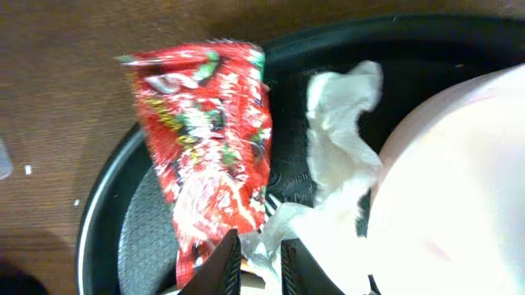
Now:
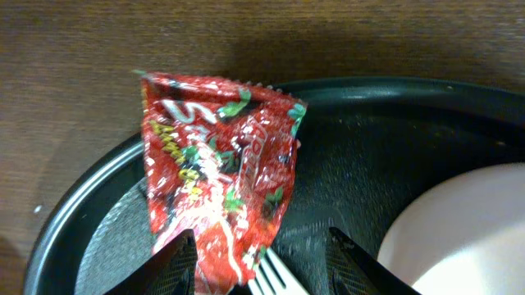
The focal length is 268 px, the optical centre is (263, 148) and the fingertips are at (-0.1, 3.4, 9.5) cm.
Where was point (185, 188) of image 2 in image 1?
[187, 152]
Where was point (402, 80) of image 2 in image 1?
[352, 22]
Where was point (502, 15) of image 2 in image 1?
out of view
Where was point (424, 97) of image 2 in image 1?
[372, 34]
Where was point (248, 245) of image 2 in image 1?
[252, 190]
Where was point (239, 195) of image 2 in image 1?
[232, 148]
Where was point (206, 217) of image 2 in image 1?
[210, 177]
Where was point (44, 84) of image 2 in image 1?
[66, 91]
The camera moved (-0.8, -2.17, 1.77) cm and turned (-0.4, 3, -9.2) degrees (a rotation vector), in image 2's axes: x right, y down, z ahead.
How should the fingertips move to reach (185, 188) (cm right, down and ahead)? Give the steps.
In image 1: (187, 152)
Lens distortion: small
Corrected for the turn = (187, 152) rotated by (0.4, -3, 9.2) degrees = (172, 137)
Parallax in y = 137 - 188 = -51 px
Pixels from centre = 137 - 148 = -11 px
Depth = (focal length · move down - pixels from centre · move ahead) / parallax = (268 · (-2.17) - (-11) · 1.77) / (-51) = (-581.56 - (-19.47)) / (-51) = -562.09 / (-51) = 11.0 cm
Right of the camera = (x - centre x) · depth / focal length = (185 - 263) · 11.0 / 268 = -3.2 cm
Down from the camera = (y - centre y) · depth / focal length = (188 - 148) · 11.0 / 268 = 1.6 cm
Offset = (right, down, depth) - fingertips = (-3.2, 1.6, 11.0) - (-0.1, 3.4, 9.5) = (-3.1, -1.8, 1.5) cm
Is that point where the fingertips would close? no
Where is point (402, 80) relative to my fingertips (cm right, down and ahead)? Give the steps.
In image 1: (352, 22)
Lens distortion: small
Corrected for the turn = (352, 22) rotated by (0.4, -3, 9.2) degrees = (356, 36)
Parallax in x = 356 - 402 = -46 px
Pixels from centre = 356 - 263 = 93 px
Depth = (focal length · move right - pixels from centre · move ahead) / parallax = (268 · (-0.8) - 93 · 1.77) / (-46) = (-214.4 - 164.61) / (-46) = -379.01 / (-46) = 8.2 cm
Right of the camera = (x - centre x) · depth / focal length = (402 - 263) · 8.2 / 268 = 4.3 cm
Down from the camera = (y - centre y) · depth / focal length = (80 - 148) · 8.2 / 268 = -2.1 cm
Offset = (right, down, depth) - fingertips = (4.3, -2.1, 8.2) - (-0.1, 3.4, 9.5) = (4.4, -5.5, -1.3) cm
Is that point where the fingertips would close? no
